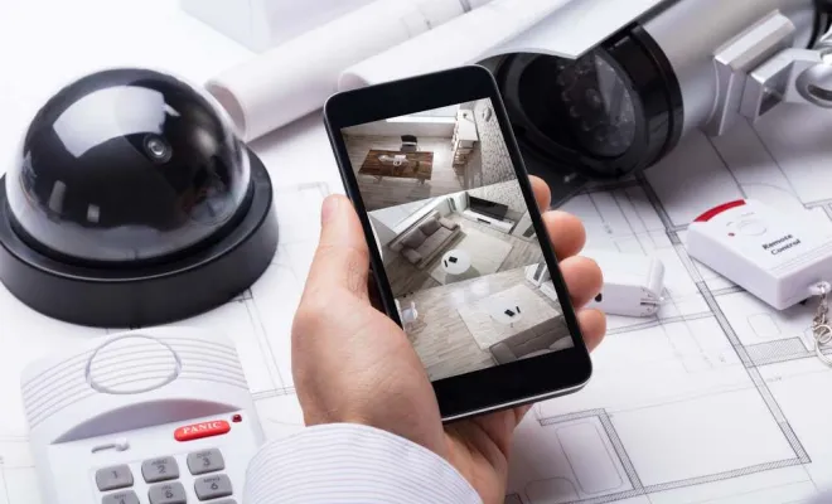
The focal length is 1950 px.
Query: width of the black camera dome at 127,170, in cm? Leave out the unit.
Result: 10
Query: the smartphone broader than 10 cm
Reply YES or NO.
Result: NO
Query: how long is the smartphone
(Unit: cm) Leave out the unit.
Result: 13
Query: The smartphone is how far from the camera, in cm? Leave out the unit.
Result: 76
